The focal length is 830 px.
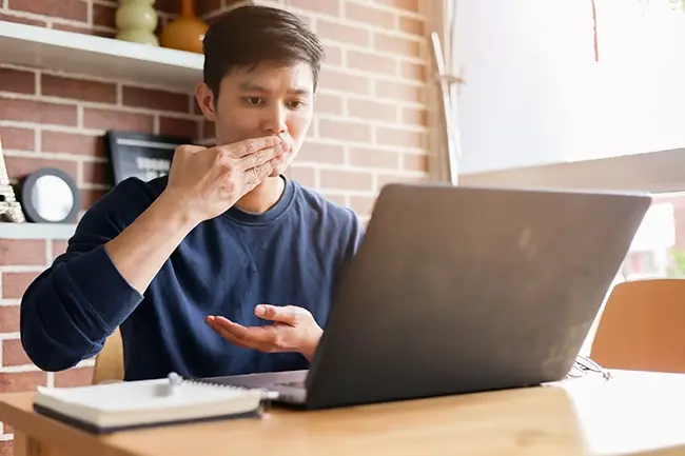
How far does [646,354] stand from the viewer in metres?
1.53

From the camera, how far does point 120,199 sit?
4.58ft

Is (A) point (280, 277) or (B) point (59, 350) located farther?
(A) point (280, 277)

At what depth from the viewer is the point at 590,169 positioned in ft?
7.32

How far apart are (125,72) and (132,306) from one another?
1.37 metres

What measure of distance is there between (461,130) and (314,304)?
4.24ft

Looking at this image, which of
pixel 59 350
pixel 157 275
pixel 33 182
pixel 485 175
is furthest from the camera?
pixel 485 175

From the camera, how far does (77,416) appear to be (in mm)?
749

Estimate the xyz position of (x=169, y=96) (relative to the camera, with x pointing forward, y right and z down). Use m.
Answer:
(2.44, -0.51, -0.39)

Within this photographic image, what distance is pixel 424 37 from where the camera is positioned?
2670 mm

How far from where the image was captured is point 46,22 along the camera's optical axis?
7.27 ft

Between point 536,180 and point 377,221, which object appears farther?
point 536,180

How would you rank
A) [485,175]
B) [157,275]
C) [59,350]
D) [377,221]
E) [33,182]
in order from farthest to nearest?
[485,175] > [33,182] > [157,275] > [59,350] > [377,221]

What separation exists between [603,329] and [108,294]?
98cm

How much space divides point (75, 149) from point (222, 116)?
0.97 m

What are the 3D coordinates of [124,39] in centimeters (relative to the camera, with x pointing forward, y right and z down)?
(225, -59, -51)

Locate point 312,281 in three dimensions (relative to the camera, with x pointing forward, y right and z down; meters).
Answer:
(1.49, -0.05, 0.10)

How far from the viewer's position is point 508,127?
8.22 ft

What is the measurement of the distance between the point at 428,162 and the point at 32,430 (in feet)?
6.39

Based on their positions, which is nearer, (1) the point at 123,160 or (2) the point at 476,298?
(2) the point at 476,298

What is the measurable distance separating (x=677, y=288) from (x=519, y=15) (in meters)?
1.23

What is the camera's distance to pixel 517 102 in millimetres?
2479

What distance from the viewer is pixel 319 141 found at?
2393mm
